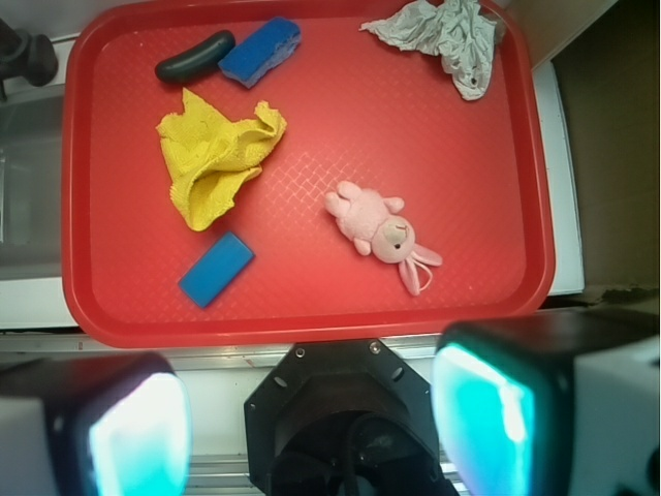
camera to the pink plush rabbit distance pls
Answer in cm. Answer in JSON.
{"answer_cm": 27.2}

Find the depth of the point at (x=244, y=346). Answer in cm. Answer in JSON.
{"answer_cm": 28.4}

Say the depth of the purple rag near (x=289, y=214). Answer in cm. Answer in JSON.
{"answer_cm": null}

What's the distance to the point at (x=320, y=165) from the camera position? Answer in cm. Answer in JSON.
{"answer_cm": 29.6}

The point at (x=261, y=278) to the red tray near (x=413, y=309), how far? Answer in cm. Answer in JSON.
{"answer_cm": 13.3}

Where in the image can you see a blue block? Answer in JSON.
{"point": [215, 269]}

